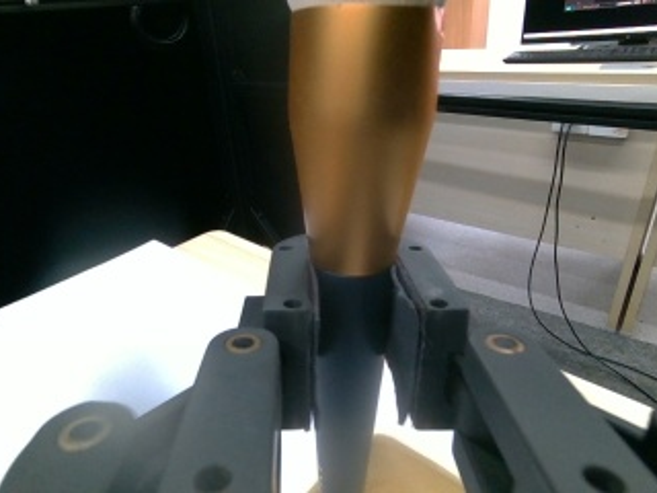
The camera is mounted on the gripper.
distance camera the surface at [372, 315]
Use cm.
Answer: Approx. 9.0 cm
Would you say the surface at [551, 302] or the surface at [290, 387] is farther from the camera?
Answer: The surface at [551, 302]
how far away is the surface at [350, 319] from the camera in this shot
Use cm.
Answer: Approx. 9.0 cm
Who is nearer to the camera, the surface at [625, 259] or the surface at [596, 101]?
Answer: The surface at [596, 101]
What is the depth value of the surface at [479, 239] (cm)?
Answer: Approx. 152.2 cm
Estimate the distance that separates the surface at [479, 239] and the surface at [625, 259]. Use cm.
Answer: Approx. 41.1 cm
